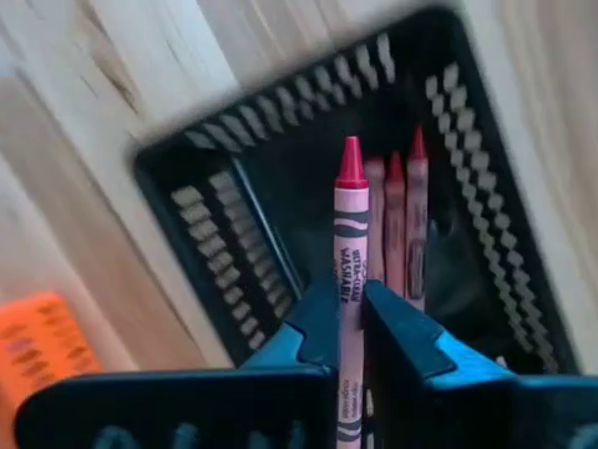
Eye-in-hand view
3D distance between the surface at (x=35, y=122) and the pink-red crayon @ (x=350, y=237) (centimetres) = 18.6
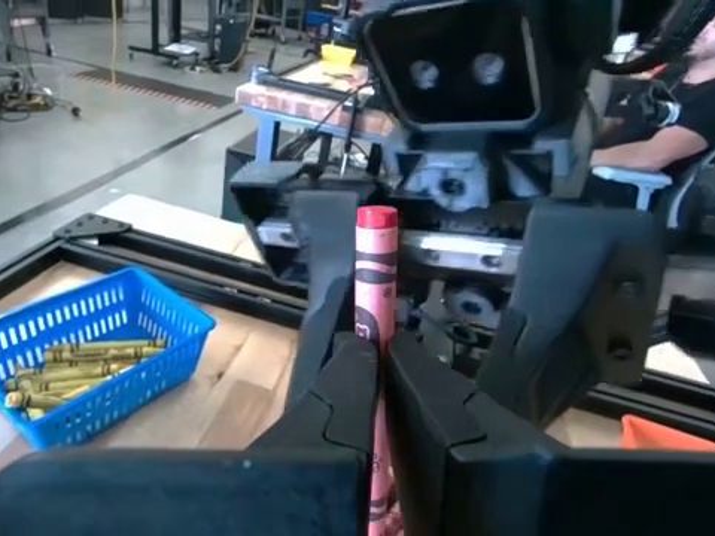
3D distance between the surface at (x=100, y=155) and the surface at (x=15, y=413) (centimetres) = 309.6
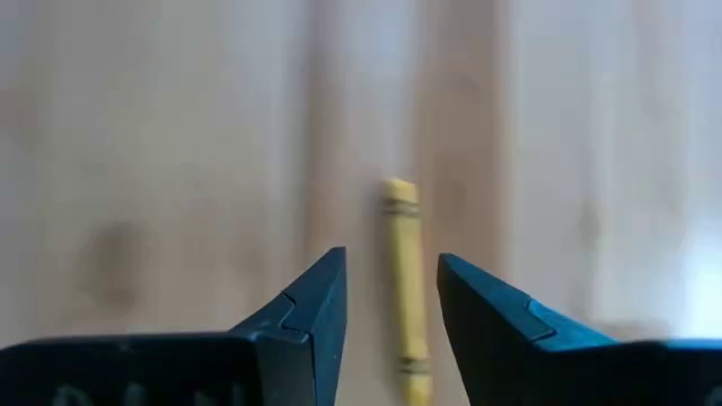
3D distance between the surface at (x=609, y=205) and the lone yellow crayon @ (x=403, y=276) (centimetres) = 9.9
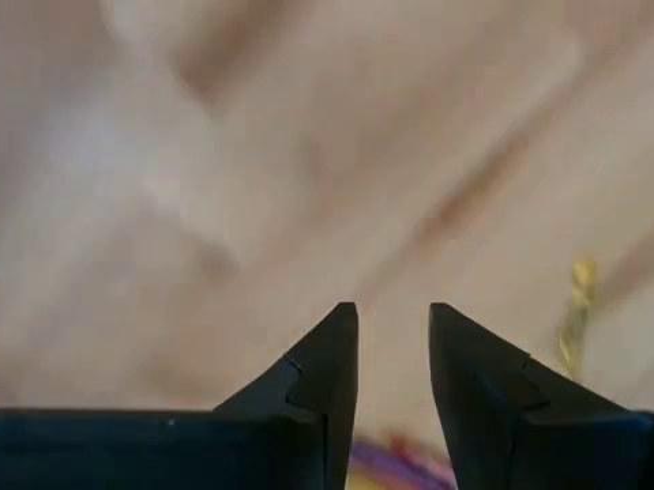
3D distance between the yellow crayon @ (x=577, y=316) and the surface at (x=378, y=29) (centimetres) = 17.3
